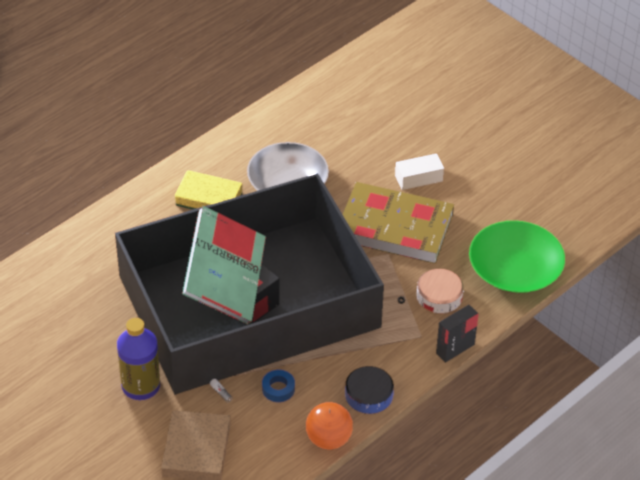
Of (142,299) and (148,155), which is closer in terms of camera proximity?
(142,299)

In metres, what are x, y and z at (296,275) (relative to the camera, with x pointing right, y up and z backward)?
(-0.044, -0.066, -3.358)

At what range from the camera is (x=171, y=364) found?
3.11 metres

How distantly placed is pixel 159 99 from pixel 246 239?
172.1cm

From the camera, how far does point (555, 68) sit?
12.341 ft

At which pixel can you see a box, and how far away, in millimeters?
[457,333], 3189 millimeters

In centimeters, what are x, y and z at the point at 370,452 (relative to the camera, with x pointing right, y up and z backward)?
(11.6, -48.7, -413.4)

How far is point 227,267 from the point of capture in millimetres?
3208

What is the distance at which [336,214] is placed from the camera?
10.895 ft

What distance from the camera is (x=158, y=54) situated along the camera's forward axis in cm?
504.2

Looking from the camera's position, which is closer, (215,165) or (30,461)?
(30,461)

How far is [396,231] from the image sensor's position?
11.167 ft

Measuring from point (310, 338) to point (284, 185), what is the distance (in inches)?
12.36

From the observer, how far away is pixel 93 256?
3391 millimetres

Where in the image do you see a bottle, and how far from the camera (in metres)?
[138,361], 3.085 metres

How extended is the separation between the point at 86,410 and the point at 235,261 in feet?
1.22

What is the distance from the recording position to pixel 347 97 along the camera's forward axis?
3694 mm

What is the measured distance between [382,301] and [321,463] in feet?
1.07

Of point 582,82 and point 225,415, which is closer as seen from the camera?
point 225,415
